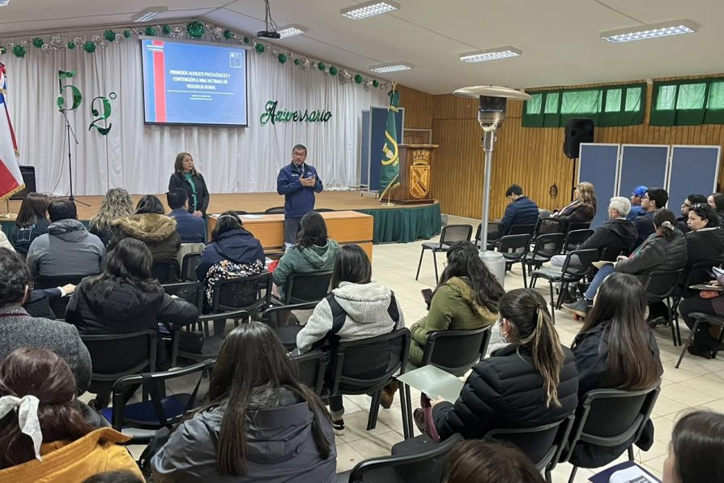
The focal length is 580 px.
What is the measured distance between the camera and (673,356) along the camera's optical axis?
188 inches

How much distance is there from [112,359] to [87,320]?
0.24 meters

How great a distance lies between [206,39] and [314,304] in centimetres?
910

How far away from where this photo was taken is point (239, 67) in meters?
11.3

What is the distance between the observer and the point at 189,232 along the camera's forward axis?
194 inches

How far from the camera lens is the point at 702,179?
8.83 m

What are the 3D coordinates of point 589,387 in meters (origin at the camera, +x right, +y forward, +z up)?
(0.97, 2.46, -0.62)

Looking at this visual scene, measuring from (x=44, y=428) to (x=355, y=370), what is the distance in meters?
1.65

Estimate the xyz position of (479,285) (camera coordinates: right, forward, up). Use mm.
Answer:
(655, 3213, -245)

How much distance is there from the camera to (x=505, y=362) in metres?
2.06

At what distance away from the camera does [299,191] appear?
666cm

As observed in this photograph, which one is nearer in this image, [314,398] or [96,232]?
[314,398]

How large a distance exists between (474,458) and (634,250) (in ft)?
17.4

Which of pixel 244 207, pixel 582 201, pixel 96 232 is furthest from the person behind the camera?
pixel 244 207

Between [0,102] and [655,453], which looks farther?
[0,102]

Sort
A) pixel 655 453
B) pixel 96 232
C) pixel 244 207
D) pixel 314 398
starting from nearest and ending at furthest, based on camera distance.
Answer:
pixel 314 398 → pixel 655 453 → pixel 96 232 → pixel 244 207

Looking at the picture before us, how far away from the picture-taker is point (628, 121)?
32.6 feet

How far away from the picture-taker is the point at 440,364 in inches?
129

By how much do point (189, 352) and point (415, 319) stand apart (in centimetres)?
274

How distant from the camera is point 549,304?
6324mm

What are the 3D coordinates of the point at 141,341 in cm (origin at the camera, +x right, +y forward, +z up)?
(-113, 297, -51)

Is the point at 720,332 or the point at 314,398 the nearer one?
the point at 314,398

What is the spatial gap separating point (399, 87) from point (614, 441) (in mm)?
11850
